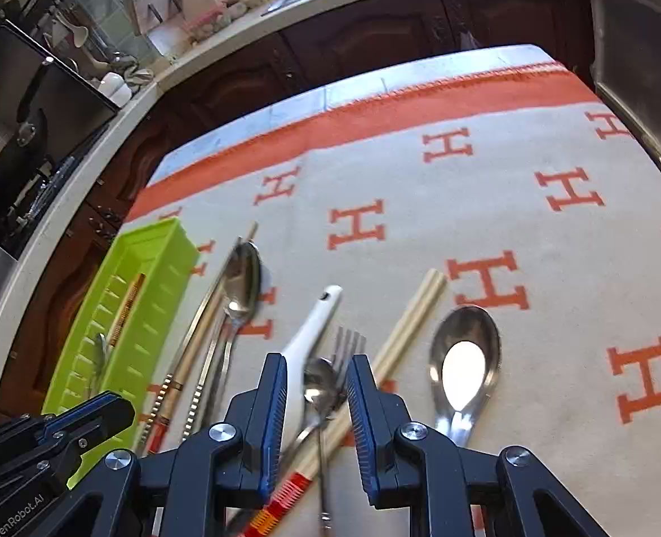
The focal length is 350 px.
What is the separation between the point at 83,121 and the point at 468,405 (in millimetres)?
1028

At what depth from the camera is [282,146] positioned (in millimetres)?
397

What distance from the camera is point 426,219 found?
250 millimetres

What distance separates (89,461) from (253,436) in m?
0.225

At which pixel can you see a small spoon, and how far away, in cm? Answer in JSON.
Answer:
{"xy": [319, 391], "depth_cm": 19.5}

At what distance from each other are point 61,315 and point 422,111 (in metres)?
0.617

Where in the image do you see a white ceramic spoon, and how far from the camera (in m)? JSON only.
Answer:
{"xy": [309, 329], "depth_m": 0.226}

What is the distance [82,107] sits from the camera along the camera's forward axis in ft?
2.149

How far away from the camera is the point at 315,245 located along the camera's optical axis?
27.8 centimetres

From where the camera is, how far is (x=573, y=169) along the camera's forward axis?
220 mm

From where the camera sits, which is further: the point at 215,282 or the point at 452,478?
the point at 215,282

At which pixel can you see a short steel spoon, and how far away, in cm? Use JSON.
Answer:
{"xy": [462, 363], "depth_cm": 17.4}

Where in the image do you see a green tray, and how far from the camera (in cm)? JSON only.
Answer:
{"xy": [165, 247], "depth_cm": 29.0}

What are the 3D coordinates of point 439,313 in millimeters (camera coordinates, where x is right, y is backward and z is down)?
(67, -204, 27)

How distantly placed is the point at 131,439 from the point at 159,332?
101mm

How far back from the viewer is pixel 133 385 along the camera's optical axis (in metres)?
0.244

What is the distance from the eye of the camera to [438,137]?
0.300 m

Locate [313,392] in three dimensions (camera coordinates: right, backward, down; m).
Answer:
(-0.010, -0.196, 0.074)

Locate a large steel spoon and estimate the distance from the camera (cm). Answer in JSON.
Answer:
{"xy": [240, 279], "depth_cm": 26.1}

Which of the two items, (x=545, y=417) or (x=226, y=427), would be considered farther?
(x=545, y=417)

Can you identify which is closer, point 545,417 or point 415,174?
point 545,417

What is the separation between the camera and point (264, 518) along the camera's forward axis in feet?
0.526
